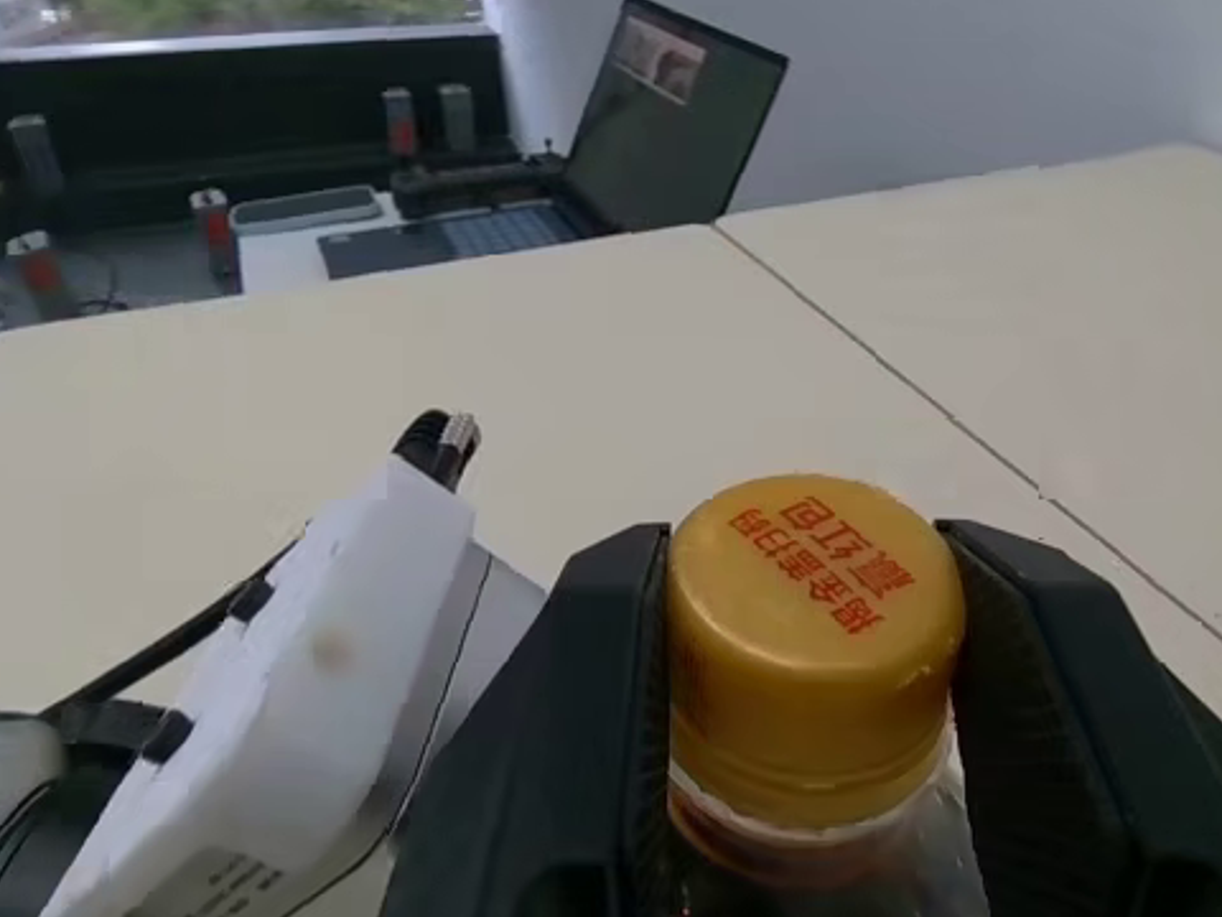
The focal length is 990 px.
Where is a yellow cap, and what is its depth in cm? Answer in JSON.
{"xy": [818, 617], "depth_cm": 8.3}
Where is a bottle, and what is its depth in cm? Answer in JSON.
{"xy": [828, 915], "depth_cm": 9.5}
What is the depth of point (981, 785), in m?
0.084
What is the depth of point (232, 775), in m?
0.087
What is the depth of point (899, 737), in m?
0.084
